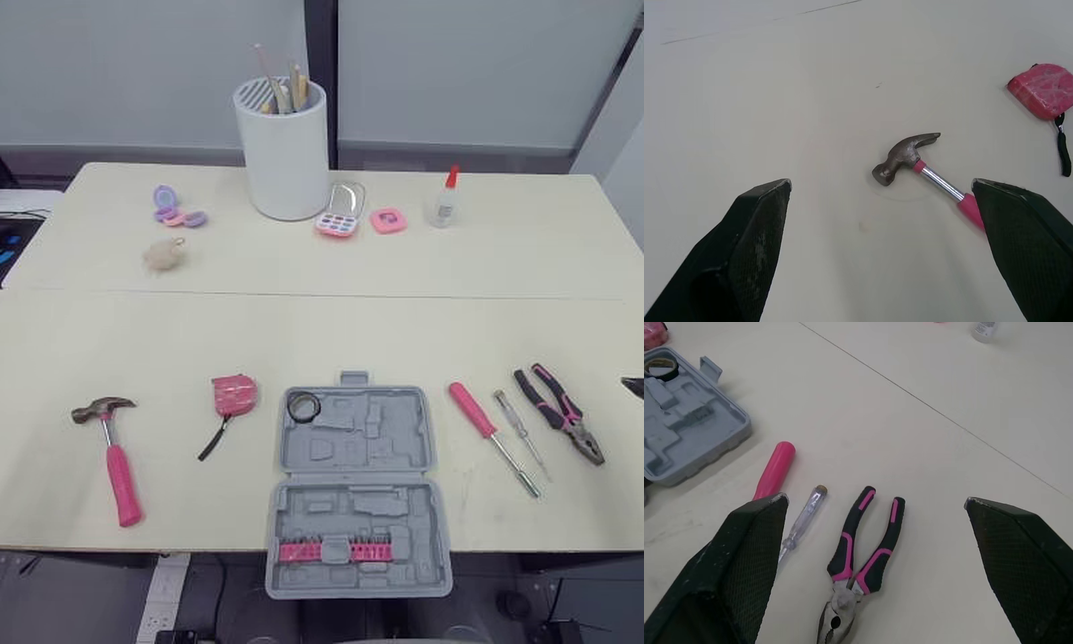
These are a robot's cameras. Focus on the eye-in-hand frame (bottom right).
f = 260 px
From where the picture was taken, the spot at [733, 533] is about three inches away.
From where the picture was taken, the pliers near [874, 574] are about nine inches away.
From where the picture was taken, the spot at [983, 545] is about four inches away.
From where the picture was taken, the spot at [988, 555] is about three inches away.
From where the picture was taken, the spot at [749, 495] is about eleven inches away.
From where the picture was taken, the spot at [833, 596] is about nine inches away.
The photo places the spot at [671, 433] at a depth of eleven inches.
A straight line from the pliers near [874, 574] to the spot at [937, 425] would be eight inches long.
